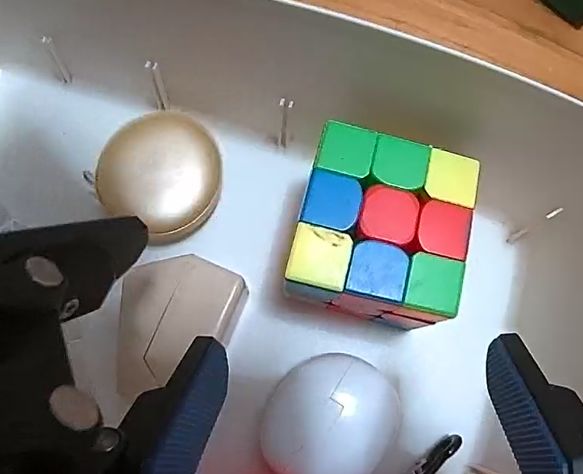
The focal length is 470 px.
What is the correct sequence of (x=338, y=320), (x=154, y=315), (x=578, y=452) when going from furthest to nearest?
(x=338, y=320) > (x=154, y=315) > (x=578, y=452)

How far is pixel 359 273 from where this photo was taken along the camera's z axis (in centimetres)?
13.7

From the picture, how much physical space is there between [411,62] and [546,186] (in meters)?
0.073

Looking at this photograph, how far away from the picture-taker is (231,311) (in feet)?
0.541

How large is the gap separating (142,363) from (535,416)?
12.8 centimetres

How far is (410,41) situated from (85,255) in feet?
0.334

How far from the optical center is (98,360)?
0.586 feet

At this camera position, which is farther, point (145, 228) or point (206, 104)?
point (206, 104)

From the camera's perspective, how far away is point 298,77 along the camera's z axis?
0.156 metres

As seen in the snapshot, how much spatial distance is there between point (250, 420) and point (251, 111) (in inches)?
4.81

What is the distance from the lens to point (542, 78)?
0.222 metres

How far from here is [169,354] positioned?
158 mm

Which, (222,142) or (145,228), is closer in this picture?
(145,228)

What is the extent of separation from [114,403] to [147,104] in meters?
0.129

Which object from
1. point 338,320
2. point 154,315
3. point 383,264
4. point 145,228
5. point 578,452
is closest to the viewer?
point 578,452

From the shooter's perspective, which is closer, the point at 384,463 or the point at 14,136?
the point at 384,463

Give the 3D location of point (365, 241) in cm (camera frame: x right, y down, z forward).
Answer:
(2.2, 0.1, 14.0)

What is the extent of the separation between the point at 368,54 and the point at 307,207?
5.0 centimetres

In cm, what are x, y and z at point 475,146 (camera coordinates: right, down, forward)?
(6.5, -3.2, 15.6)

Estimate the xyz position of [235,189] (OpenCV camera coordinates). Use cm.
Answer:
(-2.4, -2.0, 19.9)

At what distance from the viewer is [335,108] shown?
6.51 inches

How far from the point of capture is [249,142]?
202mm

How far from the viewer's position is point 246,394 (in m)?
0.178
